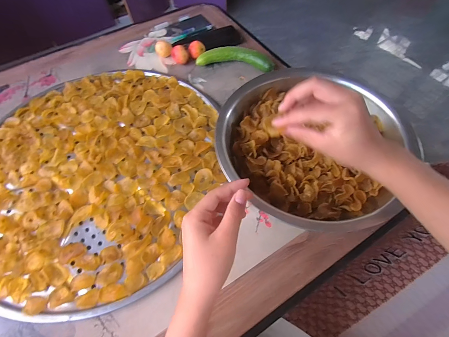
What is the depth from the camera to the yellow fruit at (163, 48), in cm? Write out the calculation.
Edge pixels: (163, 40), (163, 58)
Real span across the line of sight ≈ 4.5 cm
Span in the image = 58 − 40 = 18 px
Focal length ≈ 240 px
Depth = focal length × real span / span in the image = 240 × 4.5 / 18 = 60.0 cm
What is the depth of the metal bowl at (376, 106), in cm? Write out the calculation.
Edge pixels: (215, 149), (423, 150)
Real span across the line of sight ≈ 36.0 cm
Span in the image = √((423 − 215)² + (150 − 149)²) = 208 px
Depth = focal length × real span / span in the image = 240 × 36.0 / 208 = 41.5 cm
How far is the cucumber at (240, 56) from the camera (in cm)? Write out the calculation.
Edge pixels: (196, 58), (274, 66)
Real span across the line of sight ≈ 19.1 cm
Span in the image = √((274 − 196)² + (66 − 58)²) = 78 px
Depth = focal length × real span / span in the image = 240 × 19.1 / 78 = 58.8 cm
